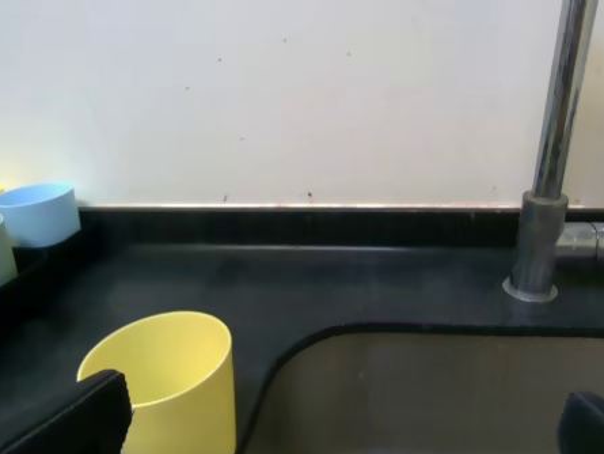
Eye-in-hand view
toward the yellow cup near column 185, row 435, the camera-relative depth direction for the faucet near column 553, row 238: closer
Moving the yellow cup near column 185, row 435 over to the faucet near column 553, row 238 requires a horizontal shift in the frame to the right.
Looking at the image, the faucet near column 553, row 238 is positioned relative to the yellow cup near column 185, row 435 in this vertical direction: up.
